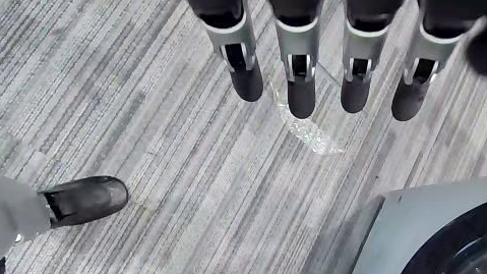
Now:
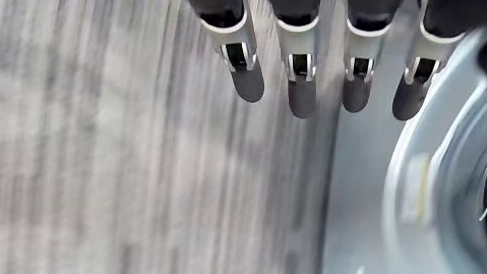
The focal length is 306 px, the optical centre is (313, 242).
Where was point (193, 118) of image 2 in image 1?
[270, 201]
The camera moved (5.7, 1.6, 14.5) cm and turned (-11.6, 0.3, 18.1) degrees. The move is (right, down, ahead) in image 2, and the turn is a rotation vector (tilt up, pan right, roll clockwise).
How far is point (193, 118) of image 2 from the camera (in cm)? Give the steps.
Match in image 1: (270, 201)
Lens distortion: small
Corrected for the turn = (270, 201) rotated by (11.6, -0.3, -18.1) degrees = (245, 153)
Parallax in x = 245 - 193 = 52 px
Pixels from centre = 245 - 313 = -68 px
Depth = (focal length × move right - pixels from centre × move ahead) / parallax = (306 × 5.7 - (-68) × 14.5) / 52 = (1744.2 - (-986)) / 52 = 2730.2 / 52 = 52.5 cm
